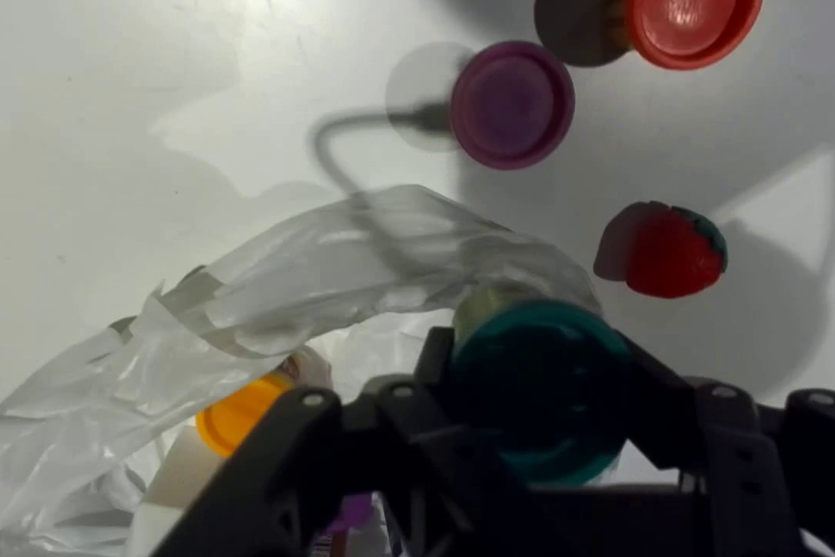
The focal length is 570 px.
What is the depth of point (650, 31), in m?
0.220
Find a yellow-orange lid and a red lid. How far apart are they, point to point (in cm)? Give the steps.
Yellow-orange lid: at (228, 420), depth: about 28.6 cm
Red lid: at (685, 32), depth: about 22.3 cm
Gap across the image: about 26.2 cm
Depth gap = 28.6 - 22.3 = 6.3 cm
Straight-line distance = sqrt(gap across the image^2 + depth gap^2) = sqrt(26.2^2 + 6.3^2) = 26.9 cm
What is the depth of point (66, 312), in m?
0.316
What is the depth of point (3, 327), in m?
0.319
